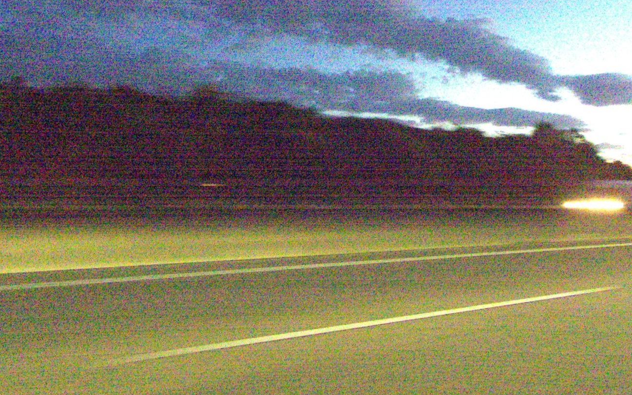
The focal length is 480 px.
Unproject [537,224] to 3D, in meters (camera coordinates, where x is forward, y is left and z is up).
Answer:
(13.65, -6.50, -0.77)

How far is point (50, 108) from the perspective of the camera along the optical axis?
30.6m

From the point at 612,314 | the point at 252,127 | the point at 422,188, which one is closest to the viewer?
the point at 612,314

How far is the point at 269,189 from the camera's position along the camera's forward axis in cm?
3514

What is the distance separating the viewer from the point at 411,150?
4177 cm

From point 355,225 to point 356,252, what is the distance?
63 centimetres

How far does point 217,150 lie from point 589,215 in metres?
26.1

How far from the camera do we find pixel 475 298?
20.8 feet

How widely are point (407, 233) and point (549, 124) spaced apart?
217ft

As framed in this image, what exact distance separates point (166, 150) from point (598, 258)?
94.7ft

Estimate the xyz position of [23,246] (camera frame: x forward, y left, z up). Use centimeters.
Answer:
(802, 470, -76)

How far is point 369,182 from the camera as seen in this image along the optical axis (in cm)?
4108

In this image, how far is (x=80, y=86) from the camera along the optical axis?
3227cm

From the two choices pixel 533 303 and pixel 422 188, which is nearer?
pixel 533 303

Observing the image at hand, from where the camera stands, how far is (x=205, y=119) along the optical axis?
3554cm

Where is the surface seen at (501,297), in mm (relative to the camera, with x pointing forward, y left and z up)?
(6436, -2563, -1324)

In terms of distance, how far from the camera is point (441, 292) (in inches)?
263

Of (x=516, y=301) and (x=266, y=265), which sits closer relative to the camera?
(x=516, y=301)

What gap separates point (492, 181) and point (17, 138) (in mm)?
40468

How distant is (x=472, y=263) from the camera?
30.3 feet

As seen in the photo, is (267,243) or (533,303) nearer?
(533,303)

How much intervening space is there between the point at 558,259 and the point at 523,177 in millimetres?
42406

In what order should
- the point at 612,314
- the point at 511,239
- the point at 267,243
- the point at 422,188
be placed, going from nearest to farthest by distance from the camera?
the point at 612,314
the point at 267,243
the point at 511,239
the point at 422,188
